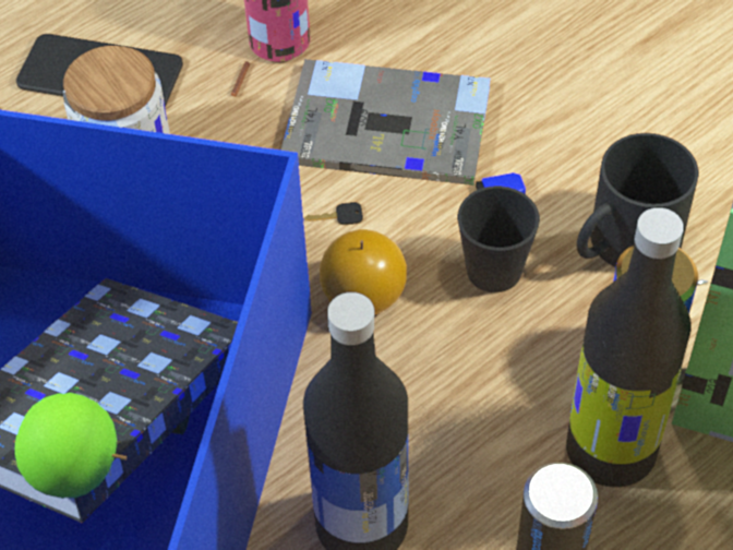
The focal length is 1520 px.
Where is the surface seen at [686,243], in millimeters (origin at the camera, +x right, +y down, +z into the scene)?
(293, -28, 1398)

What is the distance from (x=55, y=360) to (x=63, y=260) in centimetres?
16.5

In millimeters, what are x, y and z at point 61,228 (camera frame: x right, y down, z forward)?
(-266, -41, 1326)

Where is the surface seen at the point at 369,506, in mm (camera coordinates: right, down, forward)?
(2, 173, 1139)

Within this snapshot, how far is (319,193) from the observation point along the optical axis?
144.2 cm

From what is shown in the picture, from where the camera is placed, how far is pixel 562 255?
139.3 cm

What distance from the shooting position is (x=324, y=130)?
4.831 feet

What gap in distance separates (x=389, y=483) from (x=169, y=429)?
18.2 cm

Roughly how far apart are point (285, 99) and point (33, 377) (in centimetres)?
43.8

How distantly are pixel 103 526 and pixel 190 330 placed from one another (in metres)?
0.175

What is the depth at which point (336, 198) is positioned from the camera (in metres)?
1.439

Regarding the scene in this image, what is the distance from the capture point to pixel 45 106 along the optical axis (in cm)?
151.6

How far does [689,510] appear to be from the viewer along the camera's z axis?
1.240m

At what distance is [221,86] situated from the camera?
1.526 meters

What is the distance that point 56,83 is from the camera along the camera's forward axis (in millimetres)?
1522

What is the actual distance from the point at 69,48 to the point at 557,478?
731mm

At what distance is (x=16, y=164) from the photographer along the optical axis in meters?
1.263
